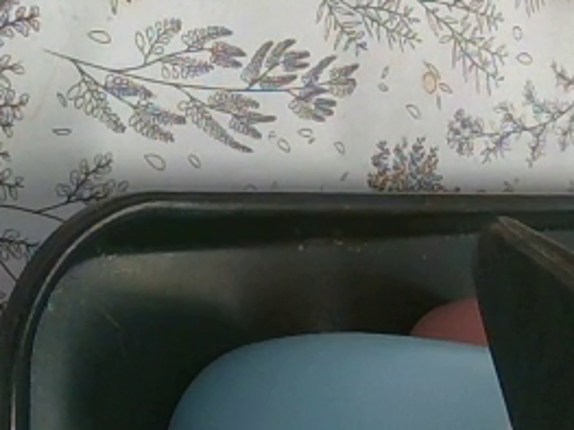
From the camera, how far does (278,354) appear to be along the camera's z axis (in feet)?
0.725

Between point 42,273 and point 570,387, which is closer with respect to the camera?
point 570,387

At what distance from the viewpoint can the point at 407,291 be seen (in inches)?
11.85

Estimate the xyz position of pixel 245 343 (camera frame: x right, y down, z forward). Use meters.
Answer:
(-0.013, 0.037, 0.252)

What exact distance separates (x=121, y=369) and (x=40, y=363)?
0.024 m

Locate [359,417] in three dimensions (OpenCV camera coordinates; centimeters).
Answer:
(1.5, 4.2, 18.3)

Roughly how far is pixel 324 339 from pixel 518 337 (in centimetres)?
9.2

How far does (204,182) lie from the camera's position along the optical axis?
24.1 centimetres

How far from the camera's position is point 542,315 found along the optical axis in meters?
0.125

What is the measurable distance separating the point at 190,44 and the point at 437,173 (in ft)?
0.383

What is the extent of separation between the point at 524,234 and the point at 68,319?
12.2 centimetres

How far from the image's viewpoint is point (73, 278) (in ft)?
0.698

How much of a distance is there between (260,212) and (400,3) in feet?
0.371

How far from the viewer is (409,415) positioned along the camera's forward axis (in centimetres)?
17.5

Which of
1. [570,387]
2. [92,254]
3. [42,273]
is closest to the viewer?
[570,387]

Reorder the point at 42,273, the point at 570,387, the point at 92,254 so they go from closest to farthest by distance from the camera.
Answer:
the point at 570,387
the point at 42,273
the point at 92,254

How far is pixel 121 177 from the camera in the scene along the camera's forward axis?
0.222 metres

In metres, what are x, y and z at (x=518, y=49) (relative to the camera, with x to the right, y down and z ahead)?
(0.094, -0.068, 0.346)

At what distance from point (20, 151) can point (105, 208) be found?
1.13 inches

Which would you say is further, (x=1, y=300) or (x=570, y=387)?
(x=1, y=300)

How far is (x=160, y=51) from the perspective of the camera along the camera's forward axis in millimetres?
228

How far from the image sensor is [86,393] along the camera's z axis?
0.217 meters
